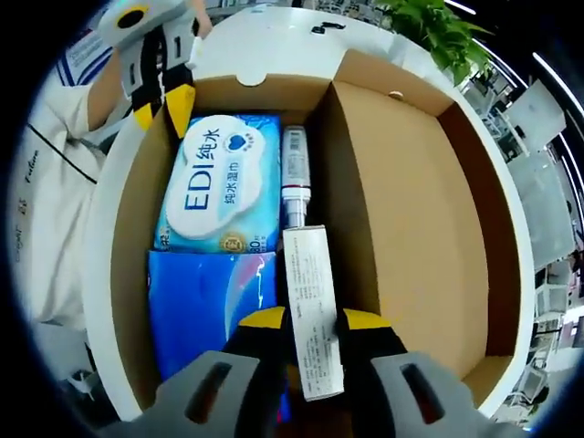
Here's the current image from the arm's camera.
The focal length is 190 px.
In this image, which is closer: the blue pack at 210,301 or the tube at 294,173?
blue pack
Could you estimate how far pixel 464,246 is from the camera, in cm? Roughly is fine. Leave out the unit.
12
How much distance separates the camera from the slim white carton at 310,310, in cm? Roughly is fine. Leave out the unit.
10
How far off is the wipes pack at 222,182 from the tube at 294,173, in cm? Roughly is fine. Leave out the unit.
7
